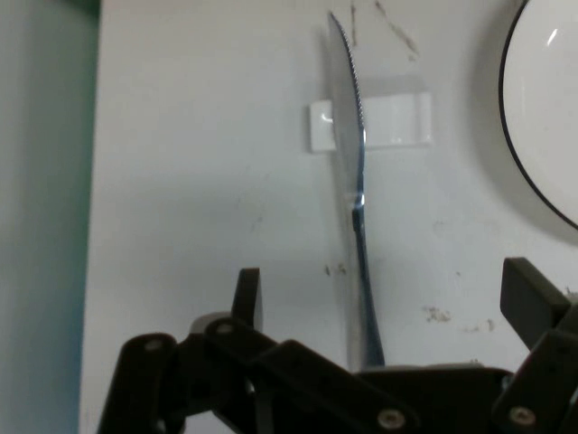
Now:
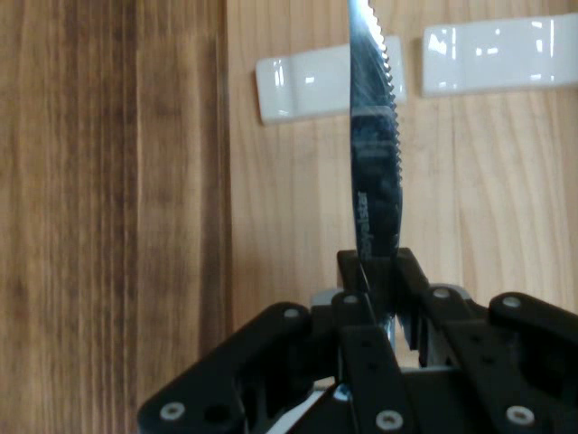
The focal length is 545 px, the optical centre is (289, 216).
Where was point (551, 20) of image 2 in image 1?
out of view
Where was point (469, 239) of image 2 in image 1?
out of view
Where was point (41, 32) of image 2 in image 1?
out of view
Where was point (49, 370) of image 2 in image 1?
out of view
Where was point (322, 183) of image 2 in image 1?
out of view
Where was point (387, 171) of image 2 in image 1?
moved
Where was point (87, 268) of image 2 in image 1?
out of view
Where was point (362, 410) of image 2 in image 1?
on the gripper
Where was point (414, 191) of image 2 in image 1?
out of view
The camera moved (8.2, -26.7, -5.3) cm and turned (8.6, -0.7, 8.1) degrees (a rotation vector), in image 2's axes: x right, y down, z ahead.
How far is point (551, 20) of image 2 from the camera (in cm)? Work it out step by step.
In image 1: out of view, so can't triangulate
Estimated depth ≈ 35.1 cm
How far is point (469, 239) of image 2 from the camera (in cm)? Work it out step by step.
In image 1: out of view, so can't triangulate
Estimated depth ≈ 36.7 cm
